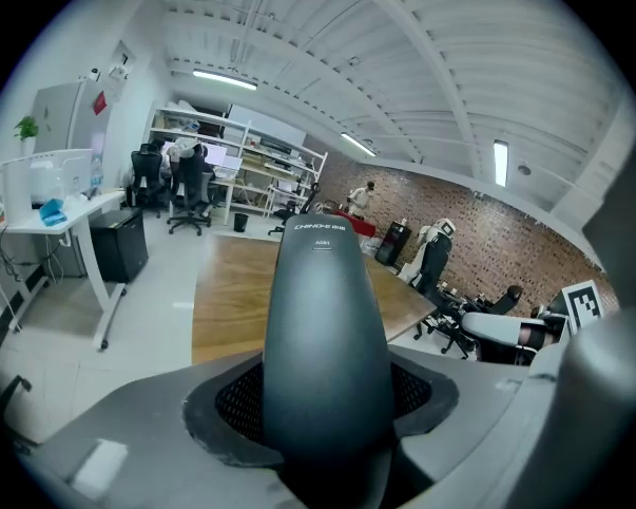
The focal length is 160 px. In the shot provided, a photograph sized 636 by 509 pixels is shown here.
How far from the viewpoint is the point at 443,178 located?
266.8 centimetres

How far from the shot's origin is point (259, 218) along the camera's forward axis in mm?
3244

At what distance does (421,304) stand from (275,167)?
3.541 m

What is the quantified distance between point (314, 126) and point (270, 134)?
1299 millimetres

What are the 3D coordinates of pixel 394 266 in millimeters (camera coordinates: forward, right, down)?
(3539, 1826, 281)

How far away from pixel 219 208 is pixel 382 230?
3685 millimetres

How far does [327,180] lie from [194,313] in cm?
636.1

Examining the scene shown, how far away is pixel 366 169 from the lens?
4435 mm

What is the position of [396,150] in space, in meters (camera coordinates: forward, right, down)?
(3.418, 1.986, -2.669)

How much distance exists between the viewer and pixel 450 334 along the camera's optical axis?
149.0cm

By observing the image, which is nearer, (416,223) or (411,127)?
(411,127)

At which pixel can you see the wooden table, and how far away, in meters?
(229, 295), 0.328 meters

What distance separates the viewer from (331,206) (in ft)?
17.528

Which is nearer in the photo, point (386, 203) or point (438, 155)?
point (438, 155)

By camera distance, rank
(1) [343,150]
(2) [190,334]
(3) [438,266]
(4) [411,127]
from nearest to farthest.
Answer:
(2) [190,334] < (3) [438,266] < (4) [411,127] < (1) [343,150]

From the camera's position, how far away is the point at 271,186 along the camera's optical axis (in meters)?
3.117

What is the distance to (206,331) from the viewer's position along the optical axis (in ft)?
0.748

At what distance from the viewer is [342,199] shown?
5.113m
